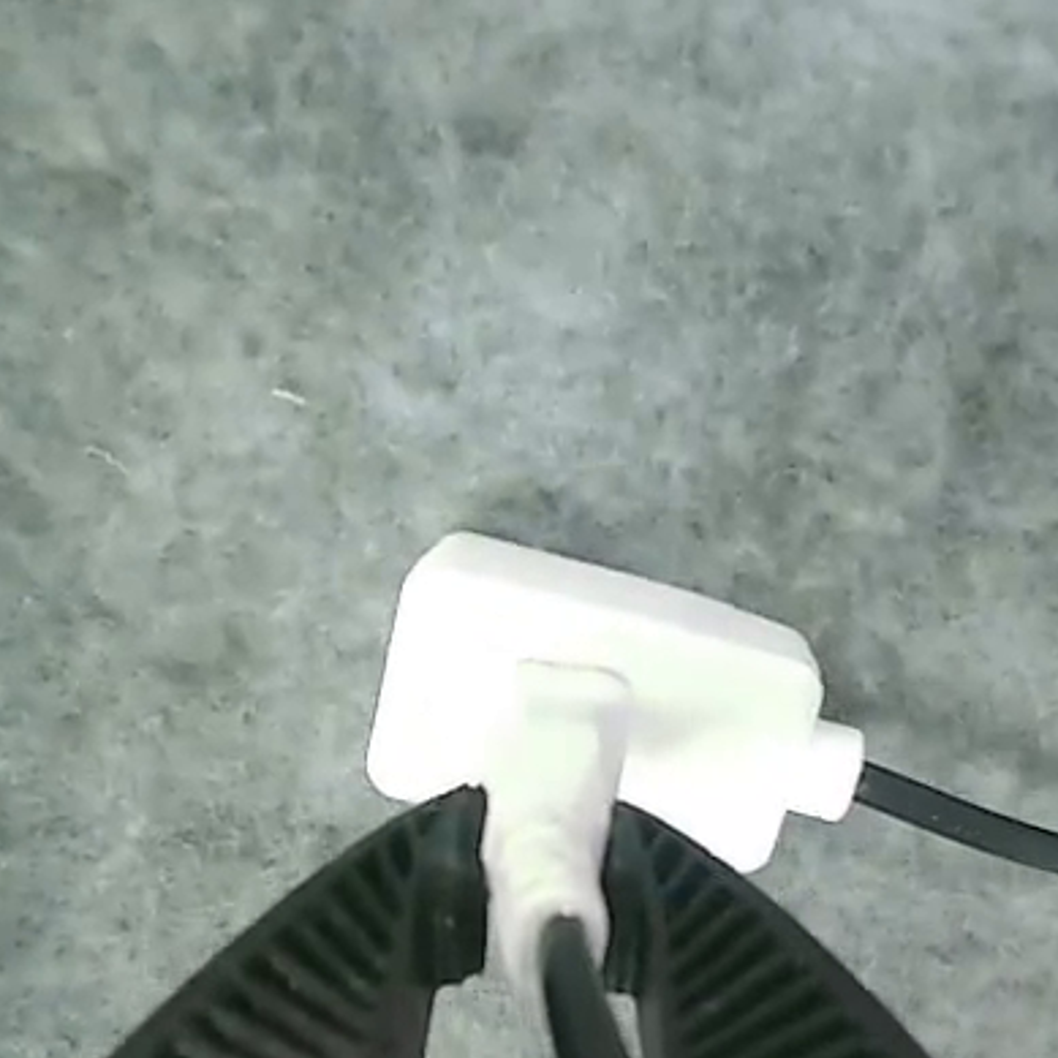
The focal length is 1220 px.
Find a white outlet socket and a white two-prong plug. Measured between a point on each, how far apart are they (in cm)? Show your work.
White outlet socket: at (673, 684), depth ≈ 14.5 cm
White two-prong plug: at (556, 779), depth ≈ 13.1 cm
Difference in the image plane ≈ 1.6 cm
Depth difference = 14.5 − 13.1 = 1.4 cm
Straight-line distance = √(difference in the image plane² + depth difference²) = √(1.6² + 1.4²) = 2.1 cm
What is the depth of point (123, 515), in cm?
15.4
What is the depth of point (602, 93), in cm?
13.5
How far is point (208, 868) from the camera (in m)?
0.170
